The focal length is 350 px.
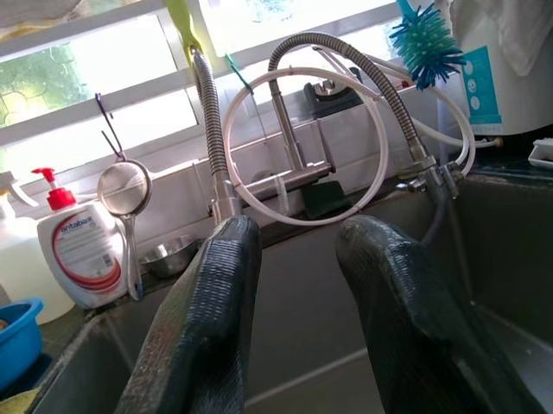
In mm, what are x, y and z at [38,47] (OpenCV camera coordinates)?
(-329, -219, 472)

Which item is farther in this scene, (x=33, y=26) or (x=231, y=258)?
(x=33, y=26)

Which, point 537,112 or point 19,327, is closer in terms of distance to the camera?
point 19,327

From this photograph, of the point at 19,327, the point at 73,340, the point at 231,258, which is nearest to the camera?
the point at 231,258

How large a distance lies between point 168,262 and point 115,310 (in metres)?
0.09

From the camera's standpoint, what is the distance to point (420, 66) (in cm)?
37.7

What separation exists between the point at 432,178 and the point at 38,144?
57.4 centimetres

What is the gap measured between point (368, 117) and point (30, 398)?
52.4cm

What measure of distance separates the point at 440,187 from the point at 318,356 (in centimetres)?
30.8

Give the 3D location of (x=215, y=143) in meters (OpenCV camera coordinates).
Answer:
(-0.052, -0.052, 0.286)

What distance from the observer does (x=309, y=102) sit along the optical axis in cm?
56.9

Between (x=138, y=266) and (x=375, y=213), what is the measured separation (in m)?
0.34

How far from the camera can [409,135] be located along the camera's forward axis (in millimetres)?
374

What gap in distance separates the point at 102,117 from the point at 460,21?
50.5 centimetres

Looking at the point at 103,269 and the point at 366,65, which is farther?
the point at 103,269

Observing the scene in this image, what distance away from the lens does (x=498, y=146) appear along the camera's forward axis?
473mm

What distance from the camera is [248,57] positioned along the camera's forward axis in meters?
0.50

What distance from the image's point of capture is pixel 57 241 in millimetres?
428

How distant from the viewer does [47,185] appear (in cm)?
44.4

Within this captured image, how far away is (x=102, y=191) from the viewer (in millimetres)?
468

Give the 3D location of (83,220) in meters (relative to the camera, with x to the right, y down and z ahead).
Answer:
(-0.247, 0.018, 0.436)

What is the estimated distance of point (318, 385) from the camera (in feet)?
1.64

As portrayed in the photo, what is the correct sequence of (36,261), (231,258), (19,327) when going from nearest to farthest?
(231,258) < (19,327) < (36,261)
